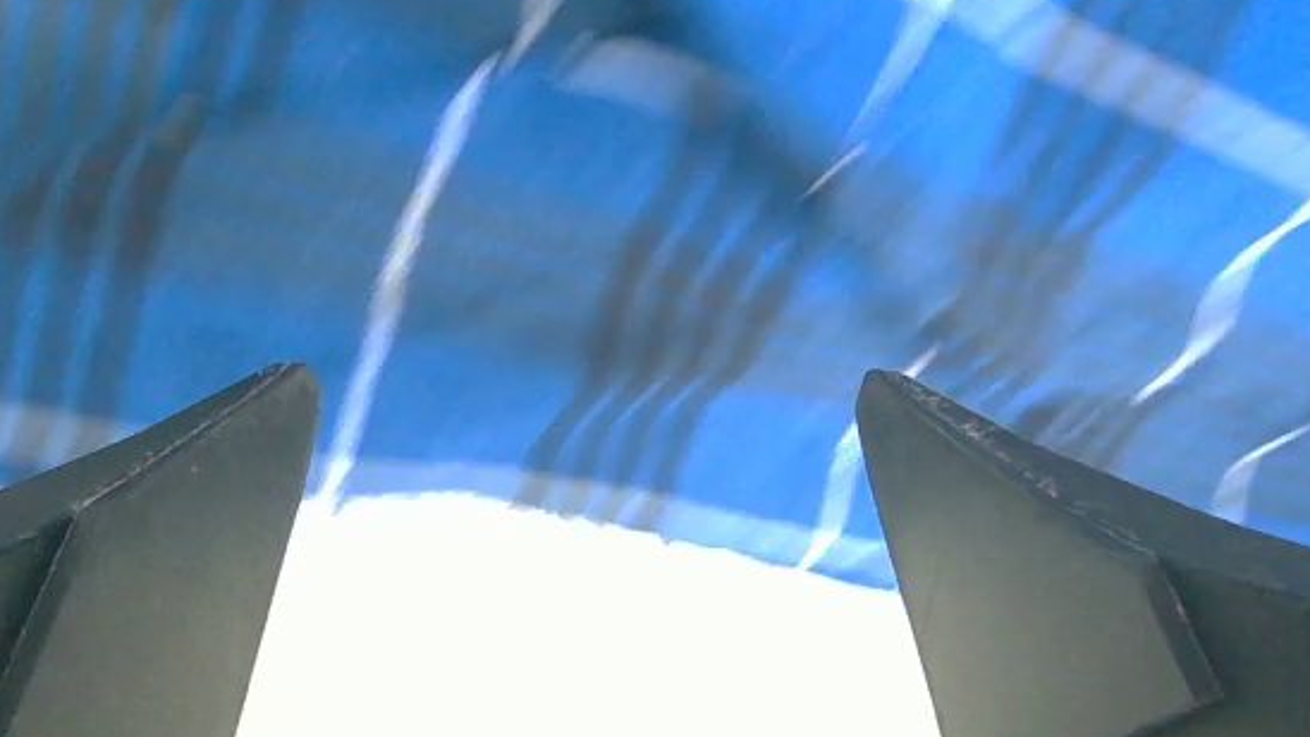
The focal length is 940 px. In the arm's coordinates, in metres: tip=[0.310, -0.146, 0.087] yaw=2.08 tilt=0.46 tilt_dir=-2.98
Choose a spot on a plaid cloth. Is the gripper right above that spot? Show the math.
Plaid cloth: at (943, 53)
Spot straight below the gripper: (547, 260)
Offset right in the picture ~ 0.078 m
Offset up in the picture ~ 0.041 m
Picture right, in the arm's axes = (cos(yaw), sin(yaw)) = (cos(2.08), sin(2.08)) = (-0.487, 0.873)
Picture up, in the arm's axes = (-sin(yaw), cos(yaw)) = (-0.873, -0.487)
Move = offset right * picture right + offset up * picture up = 0.078 * (-0.487, 0.873) + 0.041 * (-0.873, -0.487) = (-0.074, 0.048) m
Goal = tip + move = (0.310, -0.146) + (-0.074, 0.048) = (0.236, -0.098) m
Length of the move = sqrt((-0.074)**2 + 0.048**2) = 0.088 m
Lined up (within 0.02 m)? 0.088 >= 0.02, so no
